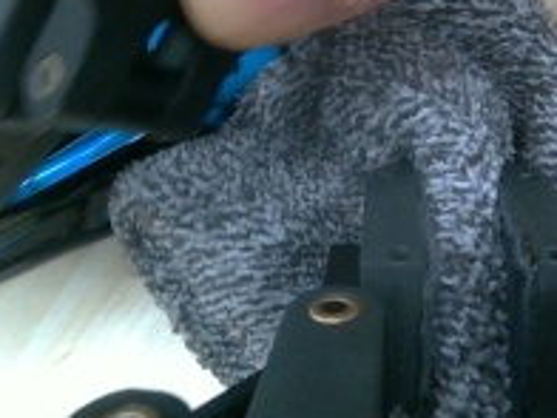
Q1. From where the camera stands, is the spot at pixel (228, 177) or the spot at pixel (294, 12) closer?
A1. The spot at pixel (294, 12) is closest.

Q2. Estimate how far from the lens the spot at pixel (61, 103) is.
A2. Around 7.7 cm.

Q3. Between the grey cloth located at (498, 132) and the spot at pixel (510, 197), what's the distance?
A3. It comes to 1.4 cm.

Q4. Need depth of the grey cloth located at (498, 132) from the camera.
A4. Roughly 8.8 cm.

